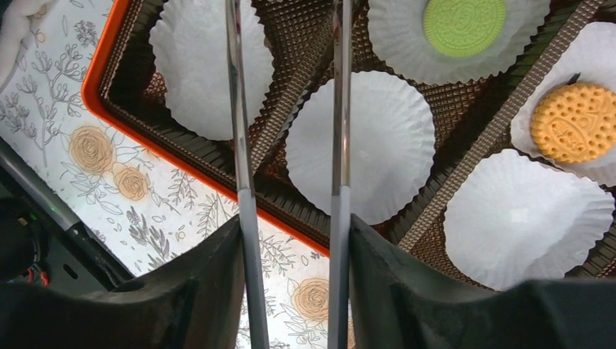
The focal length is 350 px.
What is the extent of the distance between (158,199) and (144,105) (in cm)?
8.1

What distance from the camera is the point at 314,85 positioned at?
0.721 ft

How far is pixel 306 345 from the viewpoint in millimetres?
295

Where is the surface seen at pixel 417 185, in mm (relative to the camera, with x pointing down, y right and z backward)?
(7, 69, -225)

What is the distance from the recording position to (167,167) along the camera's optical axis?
26.8 cm

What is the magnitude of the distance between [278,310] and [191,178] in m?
0.13

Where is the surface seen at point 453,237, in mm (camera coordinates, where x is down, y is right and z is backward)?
(43, 100, -246)

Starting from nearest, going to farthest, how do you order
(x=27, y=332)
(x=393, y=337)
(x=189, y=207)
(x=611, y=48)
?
(x=27, y=332), (x=393, y=337), (x=611, y=48), (x=189, y=207)

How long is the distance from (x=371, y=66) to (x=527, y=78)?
0.09 metres

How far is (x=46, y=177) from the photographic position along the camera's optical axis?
28.3 cm

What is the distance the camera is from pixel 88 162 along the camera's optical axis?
0.902 feet

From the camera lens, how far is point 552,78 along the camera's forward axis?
8.42 inches

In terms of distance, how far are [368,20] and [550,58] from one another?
0.10m

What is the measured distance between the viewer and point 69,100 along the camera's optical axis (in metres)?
0.26

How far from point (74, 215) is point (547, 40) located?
35.5 cm

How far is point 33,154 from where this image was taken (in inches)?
10.98

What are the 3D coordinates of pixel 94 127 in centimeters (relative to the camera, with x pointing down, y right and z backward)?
(-3.6, -16.6, -26.7)

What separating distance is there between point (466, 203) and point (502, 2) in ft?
0.41

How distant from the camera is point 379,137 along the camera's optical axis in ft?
0.77

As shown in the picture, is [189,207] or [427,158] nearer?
[427,158]

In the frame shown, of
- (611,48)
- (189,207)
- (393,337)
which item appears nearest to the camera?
(393,337)

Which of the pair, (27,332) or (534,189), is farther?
(534,189)

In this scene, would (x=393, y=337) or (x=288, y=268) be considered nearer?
(x=393, y=337)
